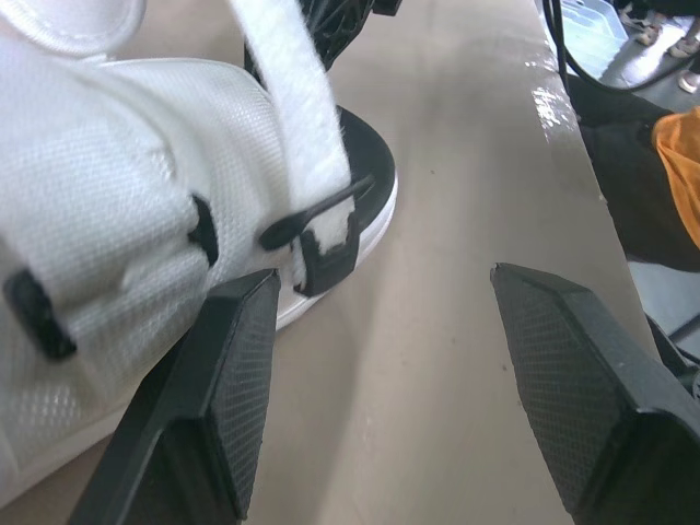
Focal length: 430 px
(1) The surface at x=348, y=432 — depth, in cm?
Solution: 12.5
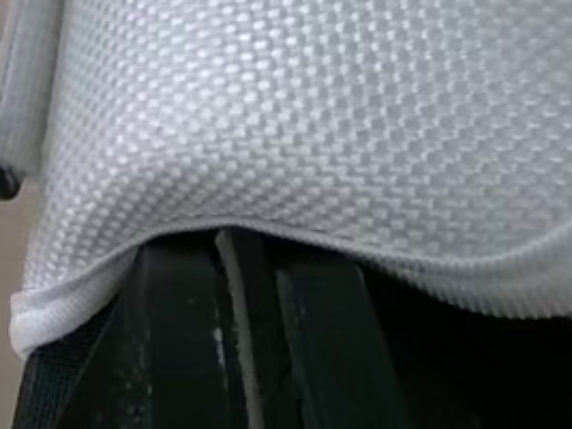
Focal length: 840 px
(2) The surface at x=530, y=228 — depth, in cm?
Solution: 7.0
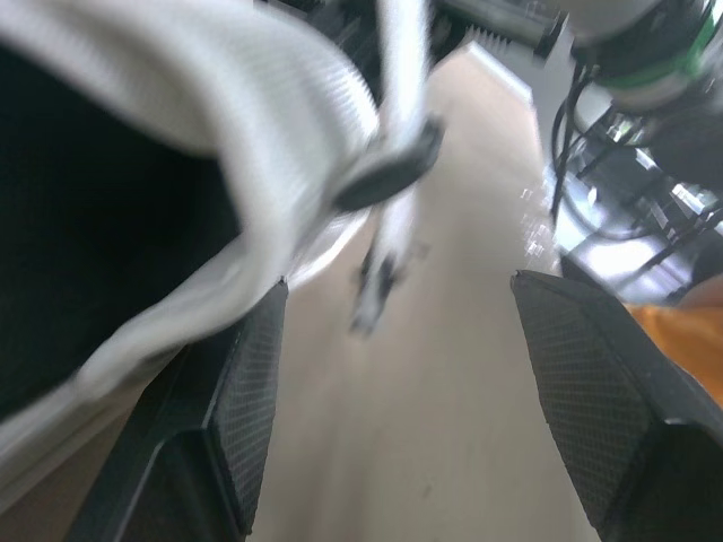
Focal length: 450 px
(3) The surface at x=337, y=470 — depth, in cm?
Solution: 10.7
